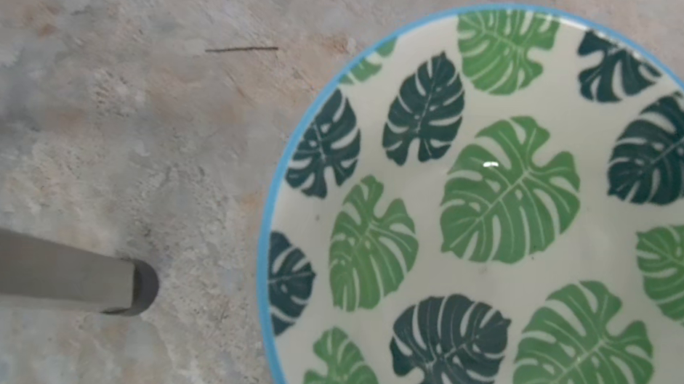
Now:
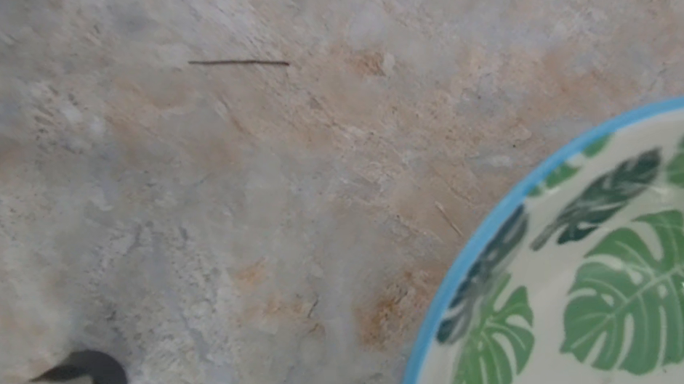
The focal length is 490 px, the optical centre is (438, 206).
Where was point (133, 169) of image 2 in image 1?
[165, 126]
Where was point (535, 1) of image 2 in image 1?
out of view
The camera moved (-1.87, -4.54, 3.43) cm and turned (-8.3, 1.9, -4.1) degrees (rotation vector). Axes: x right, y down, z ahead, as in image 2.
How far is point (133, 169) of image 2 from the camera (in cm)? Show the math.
In image 1: (165, 126)
Lens distortion: small
With the camera's turn undone = (165, 126) rotated by (8.3, -1.9, 4.1) degrees = (142, 27)
Shift in y = 27 - 169 = -142 px
Pixels from centre = 27 - 206 = -179 px
Depth = (focal length * move down - pixels from centre * move ahead) / shift = (490 * (-4.54) - (-179) * 3.43) / (-142) = (-2224.6 - (-613.97)) / (-142) = -1610.63 / (-142) = 11.3 cm
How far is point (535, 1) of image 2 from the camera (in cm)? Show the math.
In image 1: out of view, so can't triangulate
Depth ~ 13.7 cm
